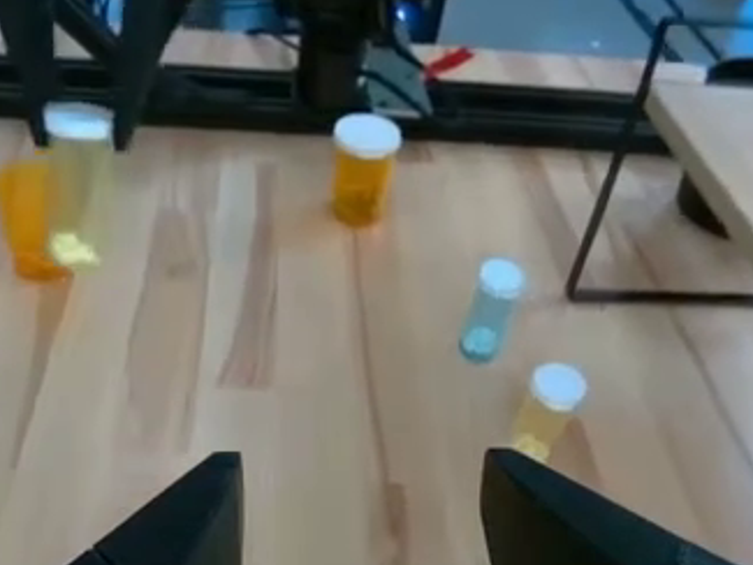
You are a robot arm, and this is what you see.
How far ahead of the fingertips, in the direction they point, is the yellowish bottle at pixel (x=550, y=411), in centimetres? About 24.0 centimetres along the axis.
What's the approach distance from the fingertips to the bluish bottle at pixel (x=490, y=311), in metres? Close to 0.320 metres.
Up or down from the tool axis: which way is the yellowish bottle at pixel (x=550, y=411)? In the gripper's frame, the vertical direction toward the yellowish bottle at pixel (x=550, y=411) is down.
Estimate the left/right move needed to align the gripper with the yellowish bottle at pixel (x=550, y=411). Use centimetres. 10.7 centimetres to the right to line up with the yellowish bottle at pixel (x=550, y=411).
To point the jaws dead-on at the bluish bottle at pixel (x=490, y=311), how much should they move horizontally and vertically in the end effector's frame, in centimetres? To center the bluish bottle at pixel (x=490, y=311) on the tool axis, the gripper moves 9.3 centimetres to the right and 6.7 centimetres down.
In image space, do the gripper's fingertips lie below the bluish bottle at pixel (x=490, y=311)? Yes.
